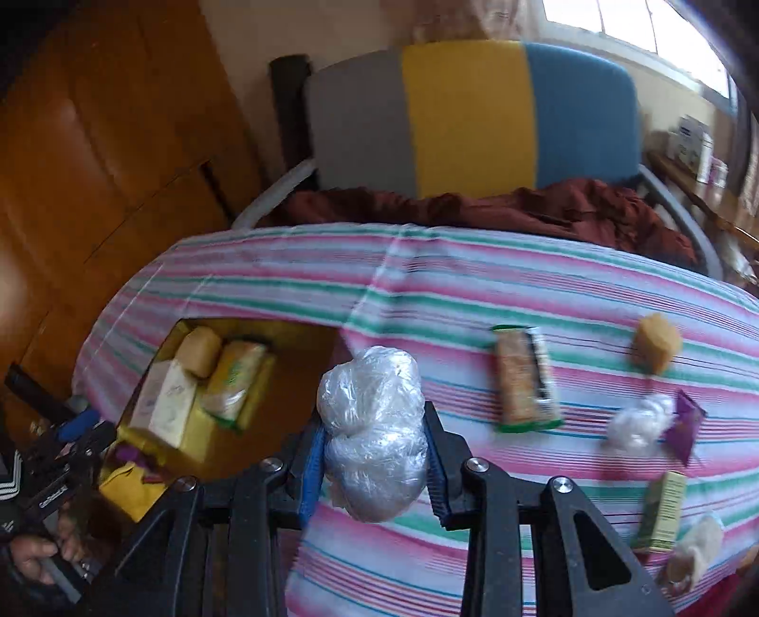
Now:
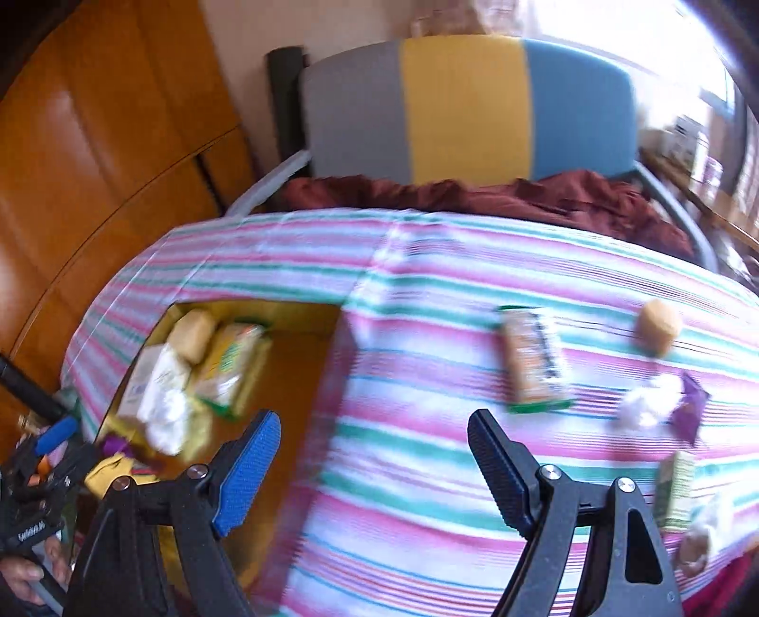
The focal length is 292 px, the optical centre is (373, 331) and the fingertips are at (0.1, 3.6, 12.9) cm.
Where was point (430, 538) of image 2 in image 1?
[416, 549]
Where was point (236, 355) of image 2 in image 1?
[240, 372]
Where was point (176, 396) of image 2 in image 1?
[185, 409]
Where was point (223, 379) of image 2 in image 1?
[228, 395]
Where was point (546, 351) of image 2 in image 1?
[538, 372]
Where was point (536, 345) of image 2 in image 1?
[528, 366]
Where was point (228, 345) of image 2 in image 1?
[233, 362]
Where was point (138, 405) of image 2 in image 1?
[149, 417]
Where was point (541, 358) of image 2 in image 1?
[532, 378]
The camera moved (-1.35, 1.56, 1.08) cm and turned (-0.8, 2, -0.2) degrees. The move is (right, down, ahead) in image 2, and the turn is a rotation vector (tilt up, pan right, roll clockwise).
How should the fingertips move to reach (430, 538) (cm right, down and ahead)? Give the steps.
Same point in image 1: (416, 549)
Lens distortion: large, but it has little effect on this depth
Corrected for the turn = (416, 549) rotated by (0.8, -2, 0.2) degrees = (405, 542)
Parallax in x = 405 - 430 = -25 px
Pixels from centre = 405 - 373 = 32 px
Depth = (focal length * move right - pixels from centre * move ahead) / parallax = (292 * (-1.35) - 32 * 1.08) / (-25) = (-394.2 - 34.56) / (-25) = -428.76 / (-25) = 17.2 cm
Right of the camera: about 4.2 cm
Down from the camera: about 15.2 cm
From the fingertips = (right, down, depth) - fingertips = (4.2, 15.2, 17.2) - (0.1, 3.6, 12.9) = (4.1, 11.6, 4.3) cm
Between the fingers? no
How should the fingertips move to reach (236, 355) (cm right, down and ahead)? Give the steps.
Same point in image 1: (240, 372)
Lens distortion: too large to triangulate
Estimated depth: about 28.0 cm
Right of the camera: about -14.3 cm
Down from the camera: about 2.5 cm
From the fingertips = (right, down, depth) - fingertips = (-14.3, 2.5, 28.0) - (0.1, 3.6, 12.9) = (-14.4, -1.1, 15.1) cm
Between the fingers? no
